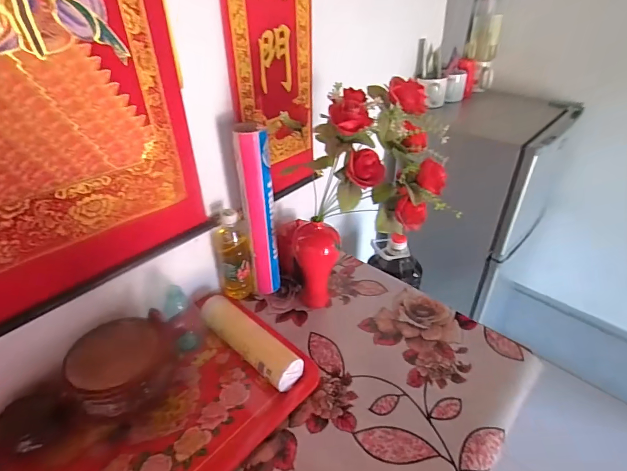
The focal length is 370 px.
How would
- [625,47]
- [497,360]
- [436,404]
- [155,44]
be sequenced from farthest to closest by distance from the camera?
1. [625,47]
2. [497,360]
3. [436,404]
4. [155,44]

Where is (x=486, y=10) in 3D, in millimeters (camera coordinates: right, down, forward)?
(533, -690, 1154)

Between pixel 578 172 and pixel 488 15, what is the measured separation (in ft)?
2.01

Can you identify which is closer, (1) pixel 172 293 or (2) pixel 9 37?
(2) pixel 9 37

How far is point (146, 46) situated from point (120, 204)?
23.8cm

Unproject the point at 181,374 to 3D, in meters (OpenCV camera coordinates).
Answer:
(-0.239, 0.252, 0.681)

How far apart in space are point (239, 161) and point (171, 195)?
0.441ft

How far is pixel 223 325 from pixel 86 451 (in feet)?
0.89

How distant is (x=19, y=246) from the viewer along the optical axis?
0.52 meters

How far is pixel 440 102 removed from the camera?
42.88 inches

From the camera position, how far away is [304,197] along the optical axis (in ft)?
3.06

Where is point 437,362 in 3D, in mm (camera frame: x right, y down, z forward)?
(229, 232, 689)

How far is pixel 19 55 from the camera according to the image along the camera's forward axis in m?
0.45

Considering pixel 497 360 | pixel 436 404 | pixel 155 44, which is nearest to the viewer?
pixel 155 44

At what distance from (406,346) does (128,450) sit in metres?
0.50

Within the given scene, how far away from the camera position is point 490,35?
1174 mm

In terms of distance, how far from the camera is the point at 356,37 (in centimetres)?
104.5

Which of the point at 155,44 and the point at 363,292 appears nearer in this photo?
the point at 155,44

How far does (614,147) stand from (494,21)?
0.53 meters

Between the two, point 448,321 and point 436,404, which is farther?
point 448,321

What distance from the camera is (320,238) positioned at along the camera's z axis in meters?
0.72

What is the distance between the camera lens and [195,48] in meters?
0.65

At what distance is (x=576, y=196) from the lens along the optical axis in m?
1.28
